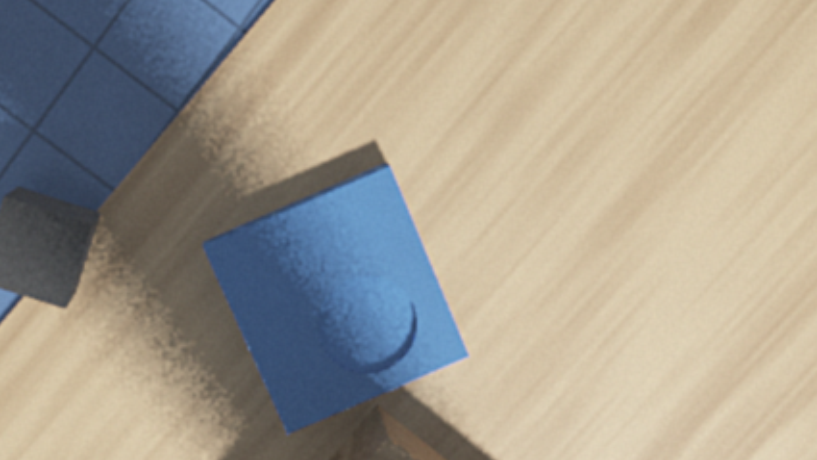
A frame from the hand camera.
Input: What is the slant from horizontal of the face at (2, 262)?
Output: 0 deg
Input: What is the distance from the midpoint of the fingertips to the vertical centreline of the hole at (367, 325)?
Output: 4.7 cm
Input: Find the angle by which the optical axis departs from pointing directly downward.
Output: 11 deg
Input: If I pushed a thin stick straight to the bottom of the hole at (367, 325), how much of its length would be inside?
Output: 0.3 cm
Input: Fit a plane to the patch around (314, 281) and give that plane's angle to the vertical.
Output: 90 deg
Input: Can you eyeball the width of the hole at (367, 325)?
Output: 3.2 cm
